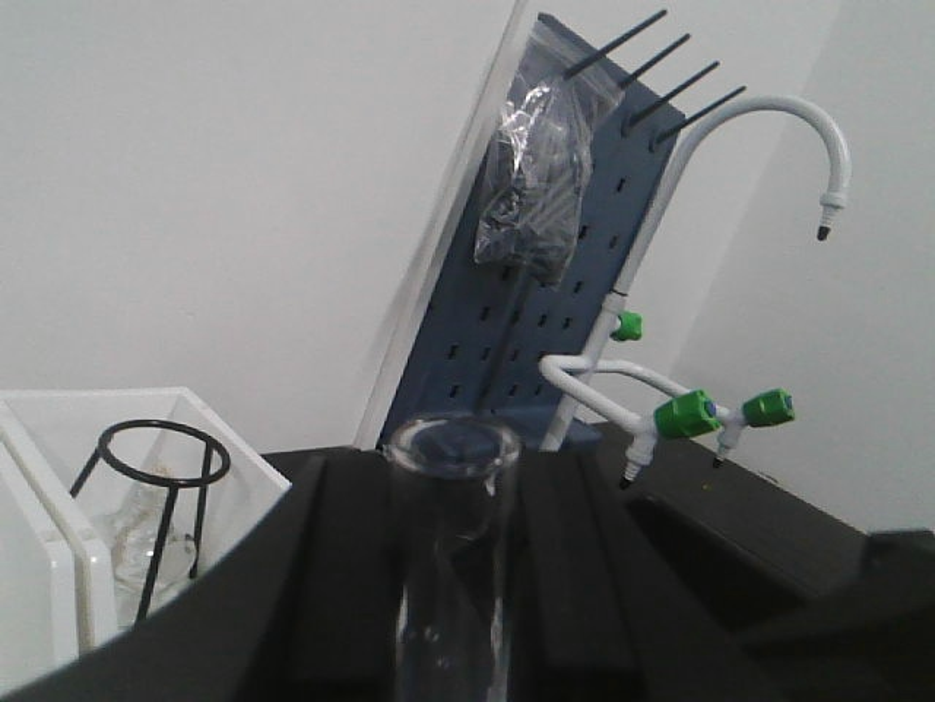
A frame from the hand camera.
If every pixel's y were replaced by height minus y, which side would the green knob land on, left or right?
(A) left
(B) right
-> (B) right
Which side edge of the image, left or right, would the green knob reach first if pushed sideways along the shortest route out?
(A) left
(B) right
-> (B) right
Would the small white plastic rack at (50, 427) have to move rightward in the picture to reach its centre?
(A) yes
(B) no
-> (A) yes
